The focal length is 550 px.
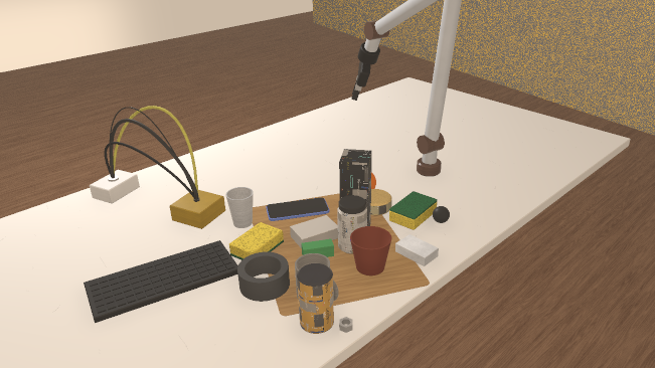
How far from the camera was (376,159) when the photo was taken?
1694 millimetres

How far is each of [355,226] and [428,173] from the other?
441 millimetres

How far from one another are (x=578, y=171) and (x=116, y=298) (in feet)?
4.204

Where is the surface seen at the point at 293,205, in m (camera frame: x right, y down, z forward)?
(-0.089, 0.057, 1.445)

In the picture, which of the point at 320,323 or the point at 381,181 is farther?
the point at 381,181

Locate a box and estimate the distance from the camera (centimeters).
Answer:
(417, 249), 122.9 centimeters

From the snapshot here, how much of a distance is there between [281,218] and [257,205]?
0.340ft

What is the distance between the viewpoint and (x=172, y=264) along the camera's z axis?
3.995 feet

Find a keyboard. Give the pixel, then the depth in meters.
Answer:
(158, 280), 1.172 meters

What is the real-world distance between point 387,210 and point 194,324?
0.568 meters

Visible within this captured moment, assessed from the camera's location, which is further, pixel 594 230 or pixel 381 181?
pixel 594 230

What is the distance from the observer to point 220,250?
1.259 m

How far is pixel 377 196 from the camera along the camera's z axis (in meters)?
1.422

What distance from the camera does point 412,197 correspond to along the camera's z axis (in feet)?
4.626

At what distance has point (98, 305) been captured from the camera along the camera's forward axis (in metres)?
1.108

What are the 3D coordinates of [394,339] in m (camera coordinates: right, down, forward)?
(0.232, 0.534, 1.883)

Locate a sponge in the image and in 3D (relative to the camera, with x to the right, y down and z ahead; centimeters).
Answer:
[257, 241], at (-16.0, 13.2, 125.8)

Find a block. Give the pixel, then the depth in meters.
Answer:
(319,247), 1.237 meters

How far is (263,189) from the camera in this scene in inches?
60.72

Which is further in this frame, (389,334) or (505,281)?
(505,281)

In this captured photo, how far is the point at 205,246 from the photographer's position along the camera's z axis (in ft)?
4.183
